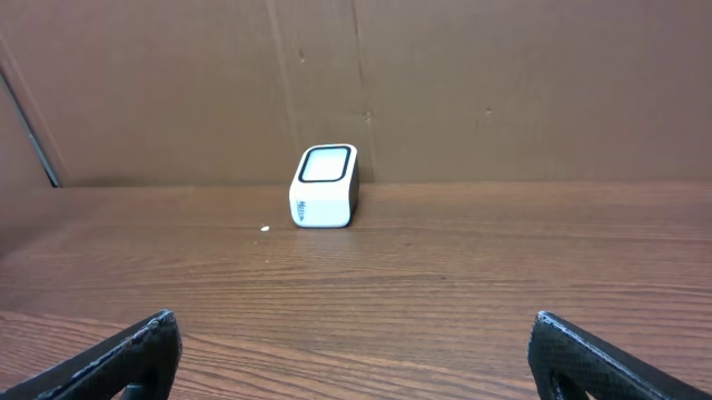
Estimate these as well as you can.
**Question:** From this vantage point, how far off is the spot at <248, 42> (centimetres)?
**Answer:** 61.9

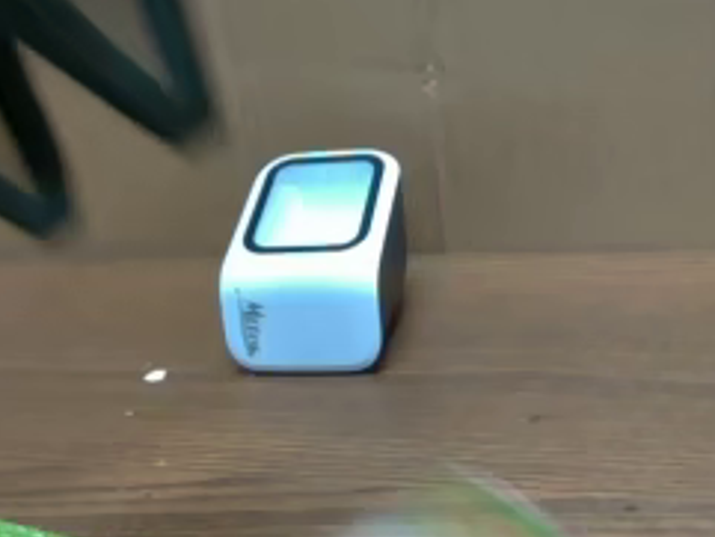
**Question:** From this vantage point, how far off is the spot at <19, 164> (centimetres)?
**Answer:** 28.5

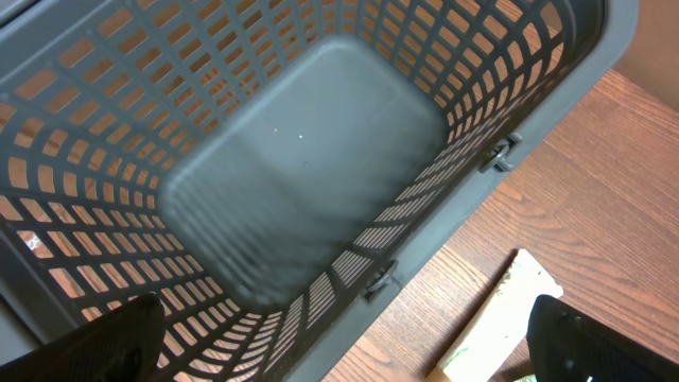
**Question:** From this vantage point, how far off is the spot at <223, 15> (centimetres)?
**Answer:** 30.0

